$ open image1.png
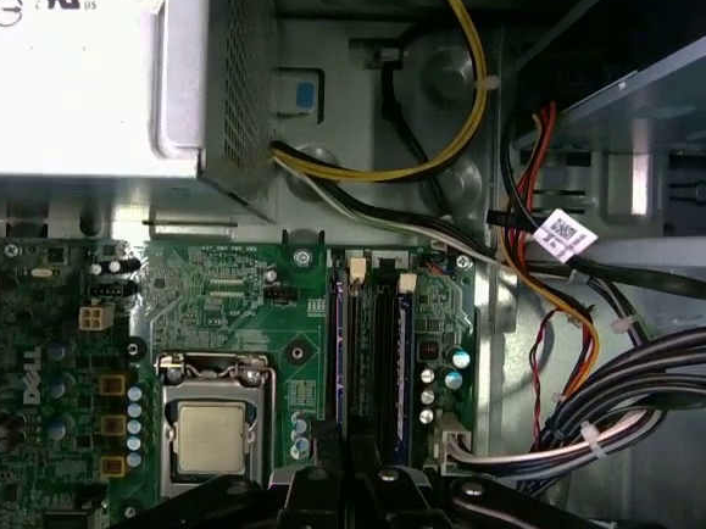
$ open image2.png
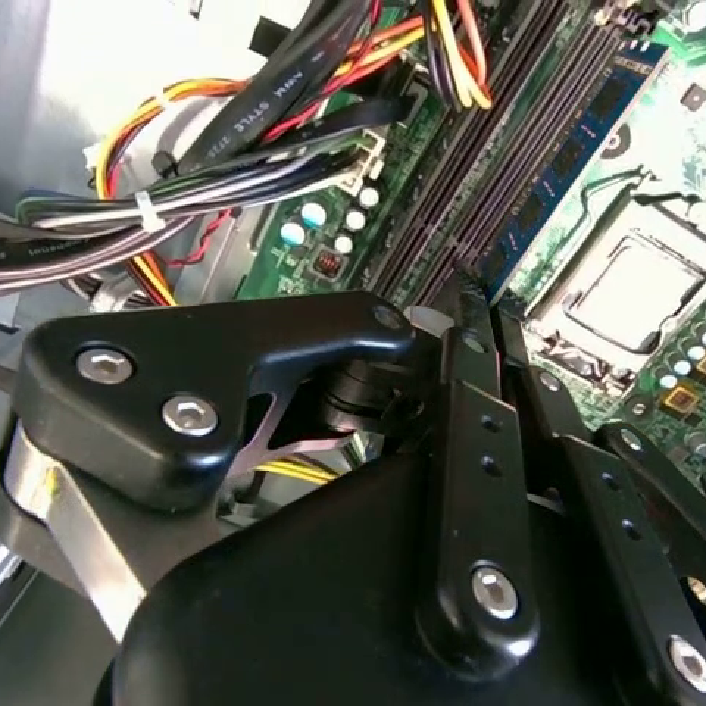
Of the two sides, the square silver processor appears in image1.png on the left.
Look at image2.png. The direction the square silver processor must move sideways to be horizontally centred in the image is left.
